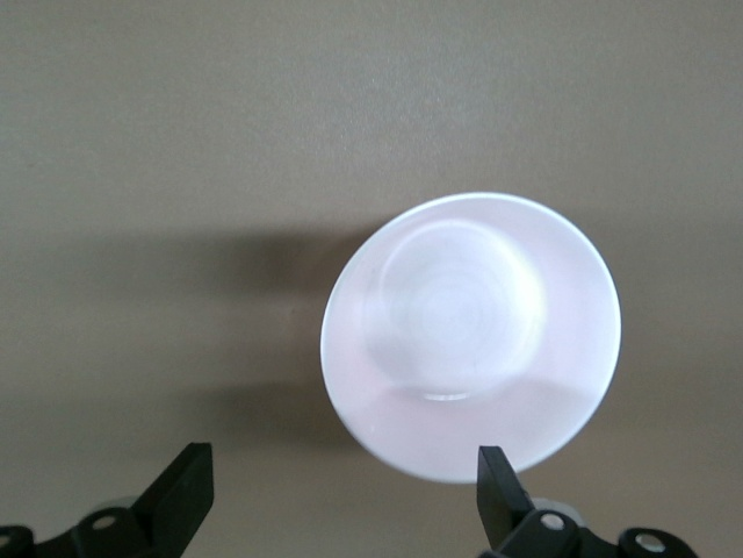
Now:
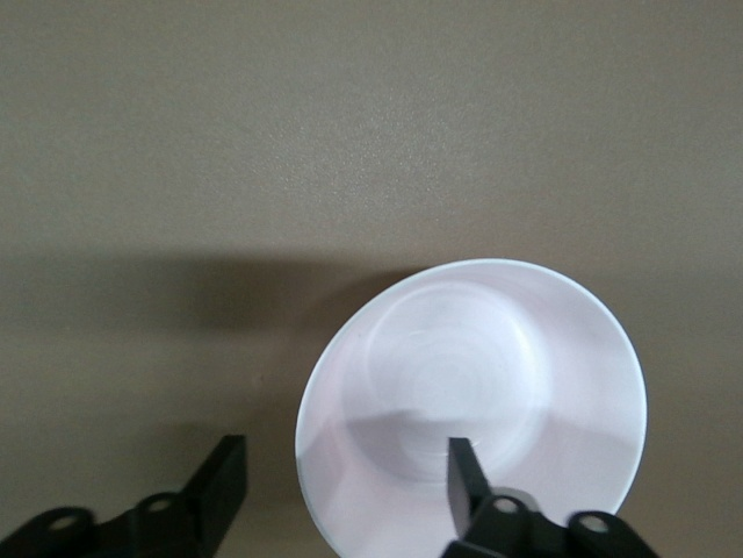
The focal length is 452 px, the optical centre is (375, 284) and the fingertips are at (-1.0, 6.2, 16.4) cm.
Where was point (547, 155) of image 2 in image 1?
[534, 100]
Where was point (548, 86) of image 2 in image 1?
[533, 36]
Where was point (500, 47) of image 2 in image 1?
[487, 3]
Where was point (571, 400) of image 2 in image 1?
[561, 319]
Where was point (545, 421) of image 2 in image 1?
[540, 339]
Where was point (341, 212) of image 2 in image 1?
[351, 164]
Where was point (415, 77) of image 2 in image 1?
[409, 38]
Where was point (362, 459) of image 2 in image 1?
[384, 377]
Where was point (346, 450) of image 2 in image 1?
[370, 372]
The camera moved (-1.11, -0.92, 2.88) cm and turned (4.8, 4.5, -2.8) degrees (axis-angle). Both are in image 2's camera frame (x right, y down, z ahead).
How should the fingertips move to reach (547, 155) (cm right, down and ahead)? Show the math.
Match in image 1: (534, 100)
Lens distortion: small
With the camera's turn undone = (534, 100) rotated by (-4.8, -4.5, 2.8) degrees = (499, 153)
Parallax in x = 499 − 547 = -48 px
Pixels from centre = 499 − 375 = 124 px
Depth = (focal length × move right − pixels from centre × move ahead) / parallax = (452 × (-1.11) − 124 × 2.88) / (-48) = (-501.72 − 357.12) / (-48) = -858.84 / (-48) = 17.9 cm
Right of the camera = (x − centre x) × depth / focal length = (547 − 375) × 17.9 / 452 = 6.8 cm
Down from the camera = (y − centre y) × depth / focal length = (155 − 284) × 17.9 / 452 = -5.1 cm
From the fingertips = (right, down, depth) − fingertips = (6.8, -5.1, 17.9) − (-1.0, 6.2, 16.4) = (7.8, -11.3, 1.5) cm
Between the fingers? no
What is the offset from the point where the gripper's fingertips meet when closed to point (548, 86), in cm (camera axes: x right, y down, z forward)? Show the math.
Match in image 1: (533, 36)
Lens distortion: small
With the camera's turn undone = (533, 36) rotated by (-4.8, -4.5, 2.8) degrees = (499, 95)
Parallax in x = 499 − 548 = -49 px
Pixels from centre = 499 − 375 = 124 px
Depth = (focal length × move right − pixels from centre × move ahead) / parallax = (452 × (-1.11) − 124 × 2.88) / (-49) = (-501.72 − 357.12) / (-49) = -858.84 / (-49) = 17.5 cm
Right of the camera = (x − centre x) × depth / focal length = (548 − 375) × 17.5 / 452 = 6.7 cm
Down from the camera = (y − centre y) × depth / focal length = (86 − 284) × 17.5 / 452 = -7.7 cm
From the fingertips = (right, down, depth) − fingertips = (6.7, -7.7, 17.5) − (-1.0, 6.2, 16.4) = (7.7, -13.9, 1.1) cm
Between the fingers? no
